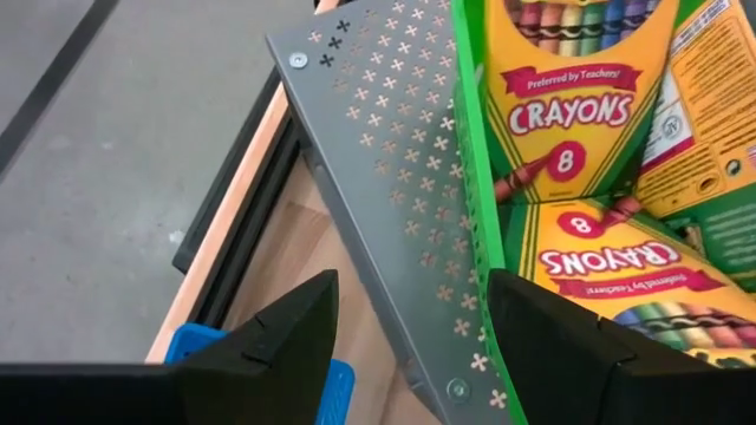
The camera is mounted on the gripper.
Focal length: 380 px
Scanning sideways across the image, starting from which edge, right or left, would the blue bin at (x=195, y=335) turn up sooner?
Left.
To put the blue bin at (x=195, y=335) at the image centre by turning the camera, should the camera turn left or right?
Left.
